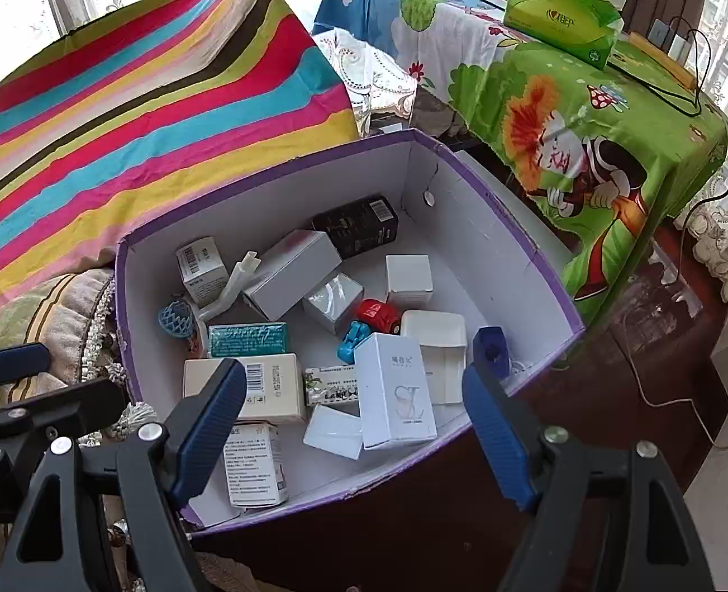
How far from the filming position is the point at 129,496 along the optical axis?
2.01 inches

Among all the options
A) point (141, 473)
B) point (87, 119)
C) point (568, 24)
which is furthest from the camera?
point (87, 119)

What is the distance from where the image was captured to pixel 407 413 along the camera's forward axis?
236 millimetres

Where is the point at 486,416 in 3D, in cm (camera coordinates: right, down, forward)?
(3.7, 3.7, 9.5)

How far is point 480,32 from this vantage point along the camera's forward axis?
289mm

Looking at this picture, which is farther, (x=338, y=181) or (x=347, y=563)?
(x=347, y=563)

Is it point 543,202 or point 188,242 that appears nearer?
point 188,242

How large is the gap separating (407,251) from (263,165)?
0.580 feet

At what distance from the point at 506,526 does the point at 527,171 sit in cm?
85.7

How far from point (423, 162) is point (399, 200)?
0.07 m

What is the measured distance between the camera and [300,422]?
0.28 meters

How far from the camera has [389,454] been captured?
0.890ft

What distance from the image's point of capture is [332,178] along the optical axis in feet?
1.03

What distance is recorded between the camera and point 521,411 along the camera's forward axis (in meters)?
0.09

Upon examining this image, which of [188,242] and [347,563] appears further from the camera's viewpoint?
[347,563]

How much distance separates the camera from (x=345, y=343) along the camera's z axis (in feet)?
0.99

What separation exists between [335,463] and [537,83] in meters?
0.41

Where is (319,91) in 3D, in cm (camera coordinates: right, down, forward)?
(-5.0, -22.8, 33.6)

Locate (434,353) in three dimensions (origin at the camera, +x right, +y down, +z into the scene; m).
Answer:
(0.065, 0.053, 0.313)

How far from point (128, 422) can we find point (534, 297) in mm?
308

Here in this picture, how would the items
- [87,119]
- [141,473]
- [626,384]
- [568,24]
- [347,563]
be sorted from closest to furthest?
[141,473]
[568,24]
[87,119]
[347,563]
[626,384]

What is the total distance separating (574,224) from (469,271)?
5.22 inches

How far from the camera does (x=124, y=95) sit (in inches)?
15.53
